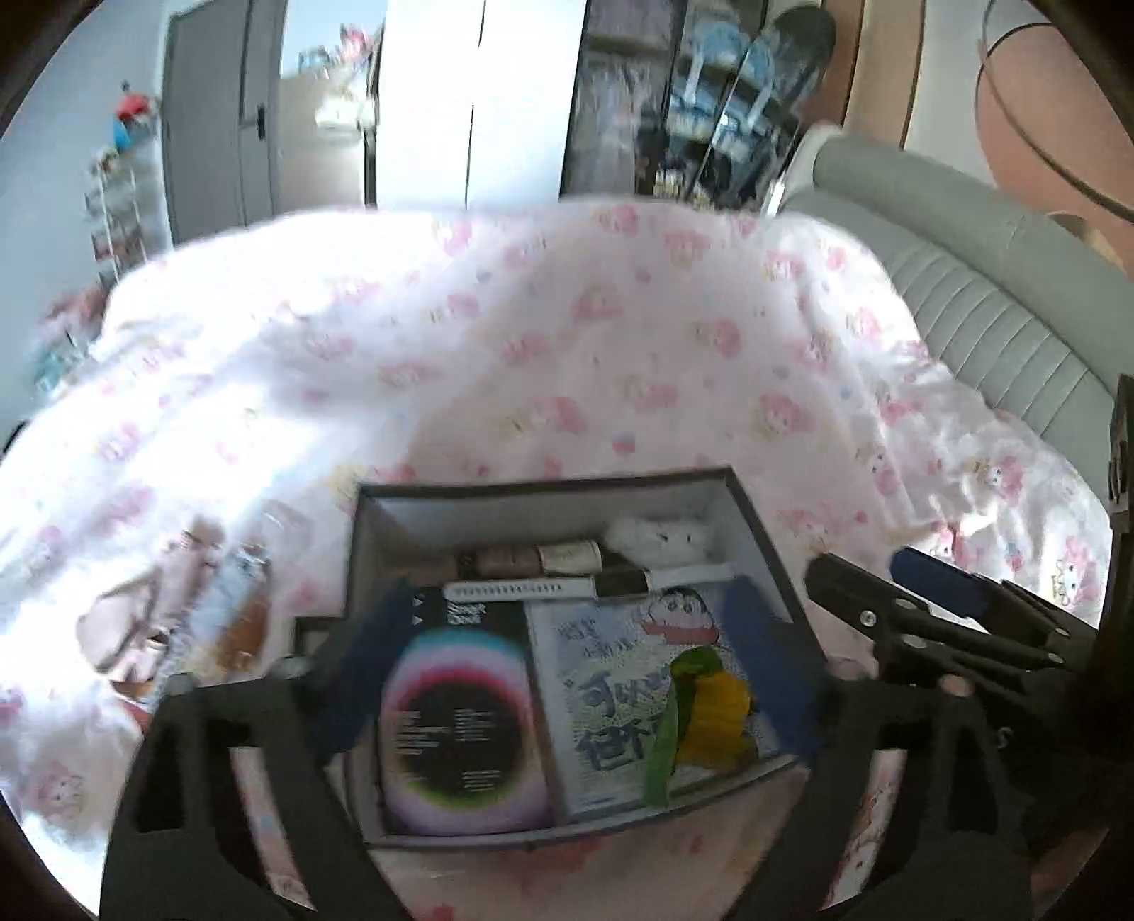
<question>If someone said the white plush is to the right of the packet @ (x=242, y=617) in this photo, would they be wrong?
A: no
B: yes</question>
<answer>A</answer>
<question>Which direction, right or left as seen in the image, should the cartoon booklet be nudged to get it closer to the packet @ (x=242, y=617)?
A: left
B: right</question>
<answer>A</answer>
